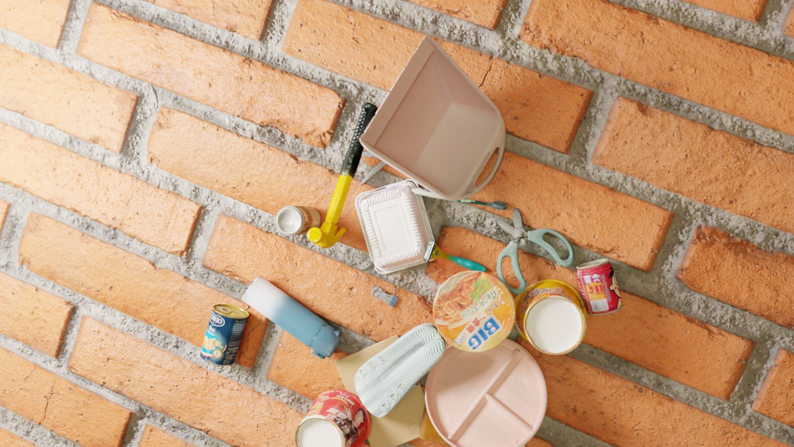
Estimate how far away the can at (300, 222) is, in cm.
113.6
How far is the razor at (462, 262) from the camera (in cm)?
112.1
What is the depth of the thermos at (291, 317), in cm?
117.4
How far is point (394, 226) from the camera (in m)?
1.105
